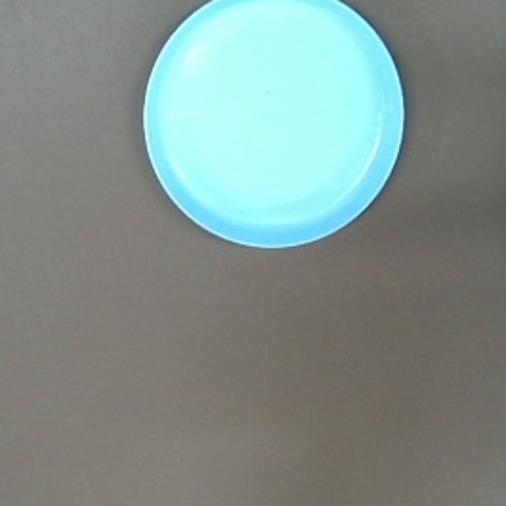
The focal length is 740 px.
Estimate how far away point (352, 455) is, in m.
0.632
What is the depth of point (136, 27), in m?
0.529
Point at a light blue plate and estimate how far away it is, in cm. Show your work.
Pixel: (275, 107)
Endpoints: (146, 116), (401, 116)
Size in the image = 401 − 146 = 255 px
Physical size ≈ 18.4 cm
Depth = focal length × physical size / size in the image = 740 × 18.4 / 255 = 53.4 cm
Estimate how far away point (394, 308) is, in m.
0.590
